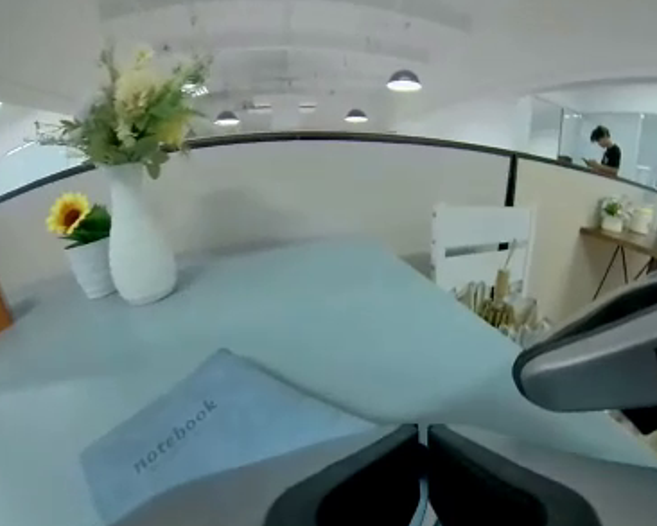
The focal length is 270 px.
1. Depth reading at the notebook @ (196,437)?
15.6 cm
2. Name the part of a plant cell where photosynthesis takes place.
The chloroplast
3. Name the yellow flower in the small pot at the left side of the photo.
A sunflower
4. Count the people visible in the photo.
There is one person.
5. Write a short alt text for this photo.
Gripper over a pale blue office table
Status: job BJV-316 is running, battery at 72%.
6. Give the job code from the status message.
BJV-316
